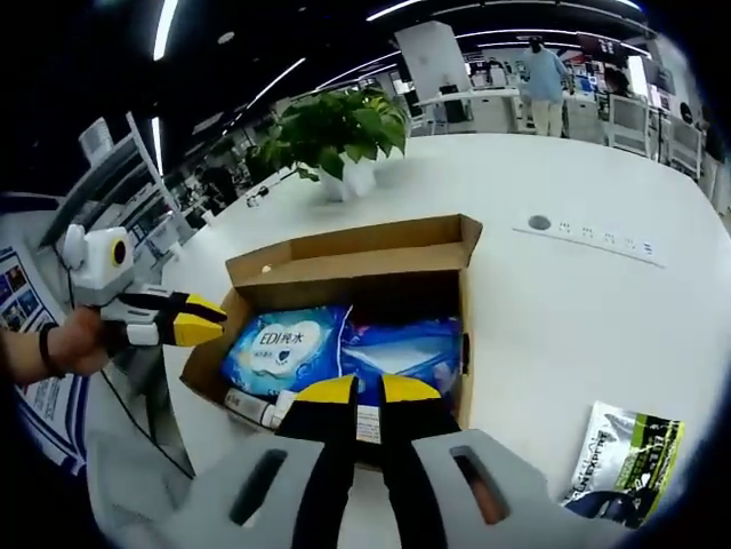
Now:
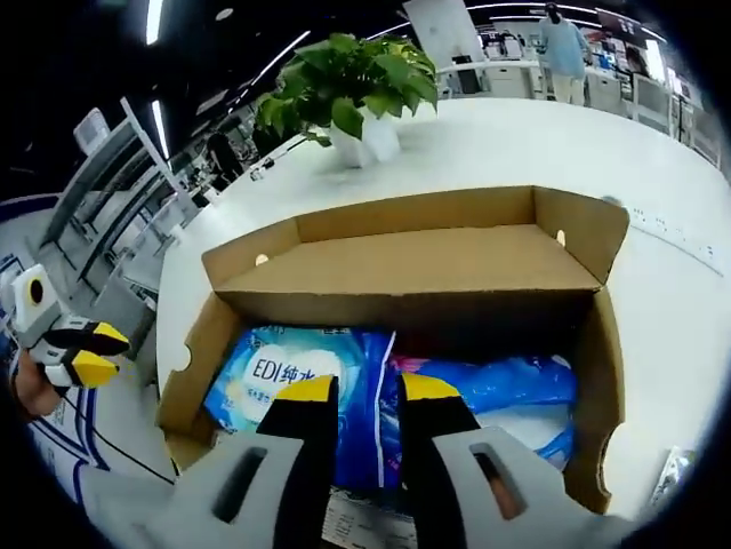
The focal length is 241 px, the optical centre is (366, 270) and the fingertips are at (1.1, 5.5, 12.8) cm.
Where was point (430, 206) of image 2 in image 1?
[386, 232]
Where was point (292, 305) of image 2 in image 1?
[289, 295]
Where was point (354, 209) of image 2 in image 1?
[334, 235]
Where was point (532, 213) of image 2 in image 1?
[459, 234]
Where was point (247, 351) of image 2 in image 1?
[254, 331]
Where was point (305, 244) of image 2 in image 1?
[296, 260]
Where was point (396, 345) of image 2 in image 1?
[353, 312]
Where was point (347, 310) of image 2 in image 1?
[324, 293]
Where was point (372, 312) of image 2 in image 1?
[339, 293]
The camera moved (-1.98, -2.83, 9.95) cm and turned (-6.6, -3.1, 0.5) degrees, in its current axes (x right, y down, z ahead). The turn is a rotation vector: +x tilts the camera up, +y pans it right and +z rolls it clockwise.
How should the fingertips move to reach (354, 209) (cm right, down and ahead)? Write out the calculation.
Match in image 1: (334, 235)
Lens distortion: small
Without the rotation = (334, 235) rotated by (6.6, 3.1, -0.5) degrees = (346, 207)
Shift in x = 346 - 354 = -8 px, too small to triangulate
Estimated depth ≈ 28.2 cm
Right of the camera ≈ -1.4 cm
Down from the camera ≈ -7.3 cm
From the fingertips = (right, down, depth) - fingertips = (-1.4, -7.3, 28.2) - (1.1, 5.5, 12.8) = (-2.5, -12.8, 15.4) cm
Between the fingers? no
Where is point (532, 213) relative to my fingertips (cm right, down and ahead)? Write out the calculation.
Match in image 1: (459, 234)
Lens distortion: too large to triangulate
Estimated depth ≈ 19.7 cm
Right of the camera ≈ 16.9 cm
Down from the camera ≈ -5.8 cm
From the fingertips = (right, down, depth) - fingertips = (16.9, -5.8, 19.7) - (1.1, 5.5, 12.8) = (15.8, -11.3, 6.9) cm
Between the fingers? no
